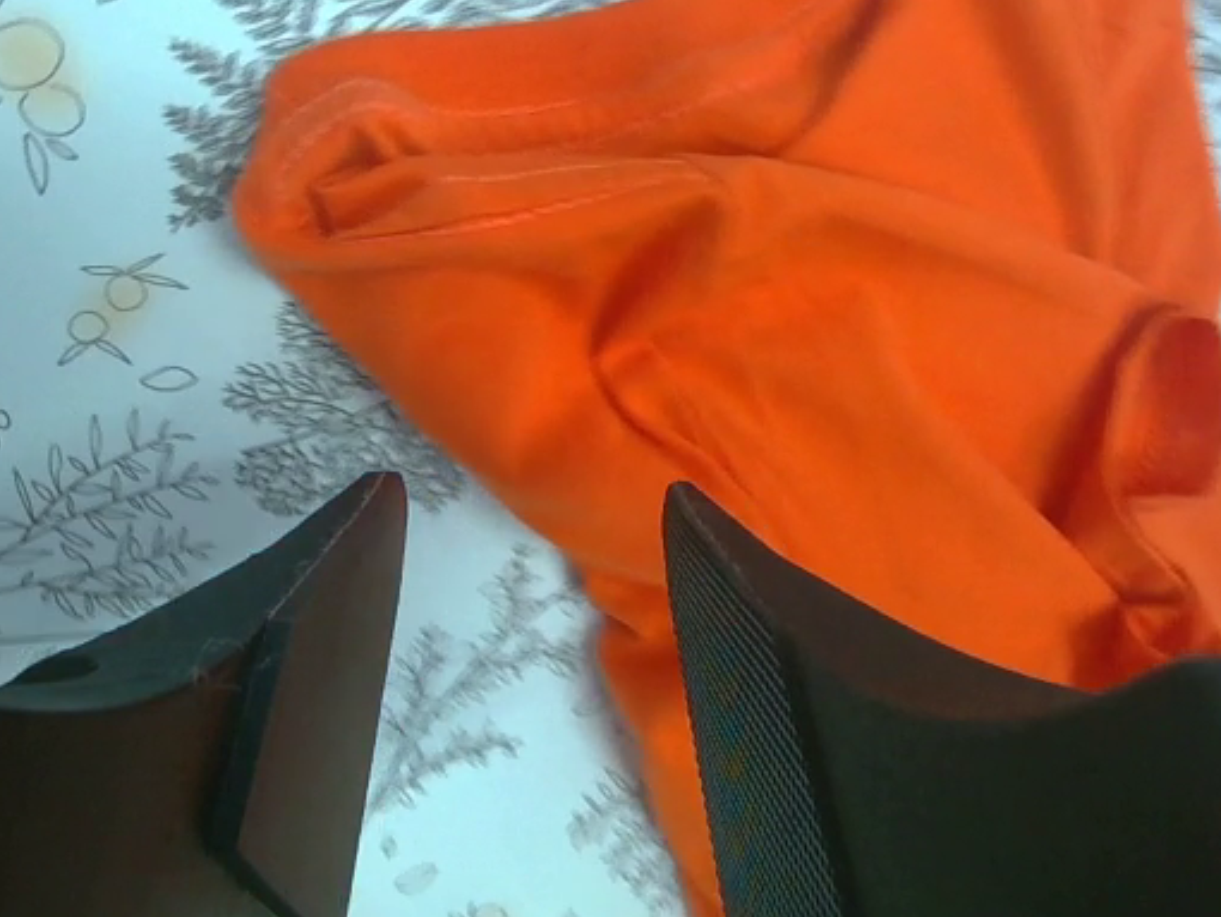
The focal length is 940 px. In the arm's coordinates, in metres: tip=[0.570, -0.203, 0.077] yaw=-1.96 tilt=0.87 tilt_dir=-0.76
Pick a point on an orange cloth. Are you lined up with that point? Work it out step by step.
Orange cloth: at (831, 231)
Spot straight below the gripper: (437, 454)
Gap right in the picture ≈ 0.082 m
Gap up in the picture ≈ 0.047 m
Picture right, in the arm's axes = (cos(yaw), sin(yaw)) = (cos(-1.96), sin(-1.96)) = (-0.379, -0.925)
Picture up, in the arm's axes = (-sin(yaw), cos(yaw)) = (0.925, -0.379)
Move = gap right * picture right + gap up * picture up = 0.082 * (-0.379, -0.925) + 0.047 * (0.925, -0.379) = (0.012, -0.094) m
Goal = tip + move = (0.570, -0.203) + (0.012, -0.094) = (0.582, -0.297) m
Length of the move = sqrt(0.012^2 + (-0.094)^2) = 0.095 m
Lined up (within 0.02 m)? 0.095 >= 0.02, so no
